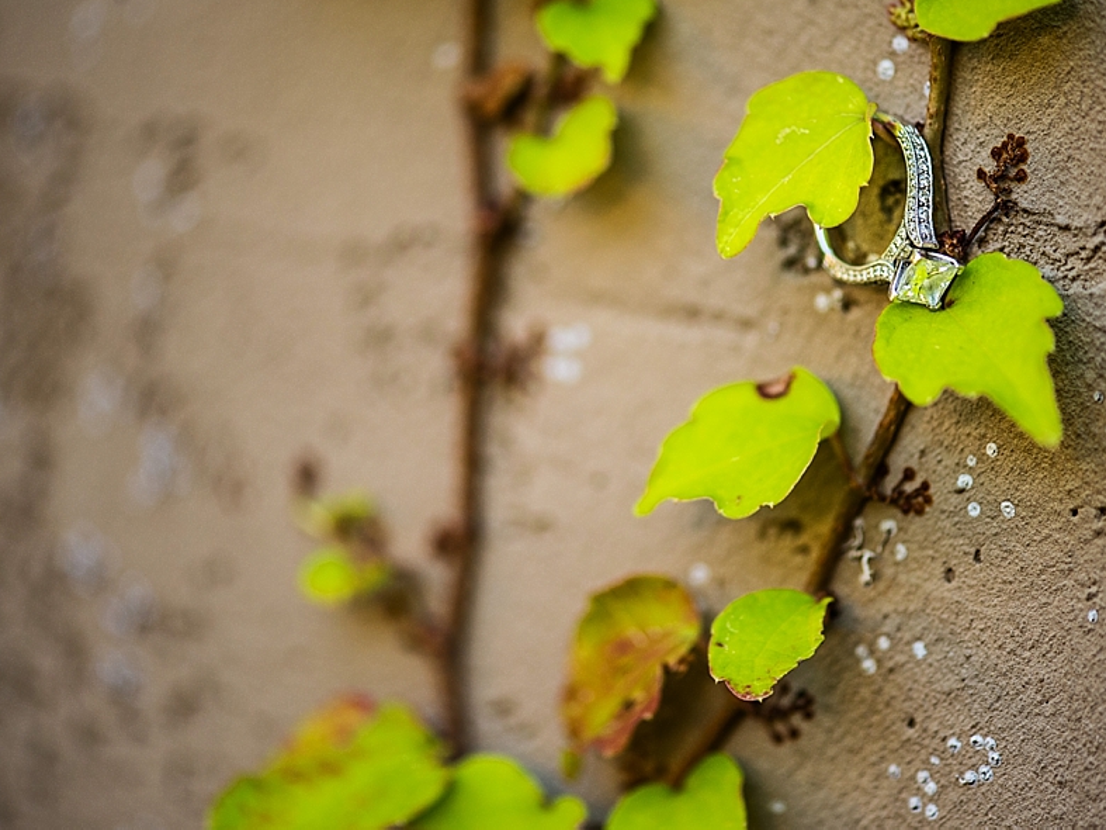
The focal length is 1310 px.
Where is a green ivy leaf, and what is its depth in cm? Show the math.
Pixel: (744, 445)
Edge pixels: (635, 505), (834, 396)
Size in the image = sqrt((834 - 635)**2 + (505 - 396)**2) = 227 px
Physical size ~ 2.8 cm
Depth = focal length * physical size / size in the image = 1310 * 2.8 / 227 = 16.2 cm
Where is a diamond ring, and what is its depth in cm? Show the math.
Pixel: (909, 241)
Edge pixels: (900, 300), (911, 125)
Size in the image = sqrt((911 - 900)**2 + (300 - 125)**2) = 175 px
Physical size ~ 2.1 cm
Depth = focal length * physical size / size in the image = 1310 * 2.1 / 175 = 15.7 cm
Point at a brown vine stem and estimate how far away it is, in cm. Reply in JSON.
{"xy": [471, 359], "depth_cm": 20.3}
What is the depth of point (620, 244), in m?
0.193
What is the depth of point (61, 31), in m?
0.251
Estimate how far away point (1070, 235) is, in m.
0.155
